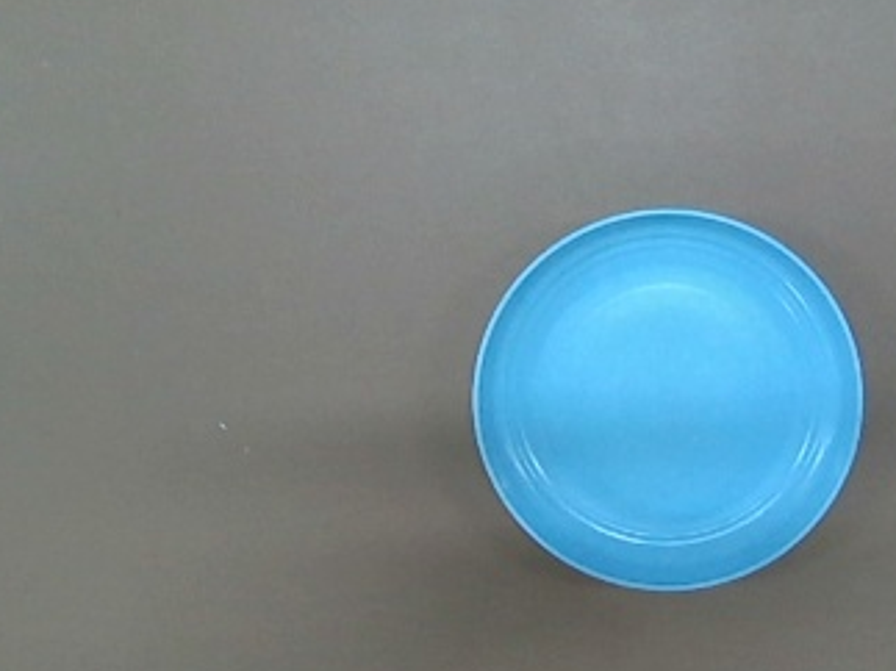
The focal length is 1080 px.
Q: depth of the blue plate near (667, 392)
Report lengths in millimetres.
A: about 563 millimetres
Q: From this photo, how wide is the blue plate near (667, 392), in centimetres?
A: about 19.5 centimetres
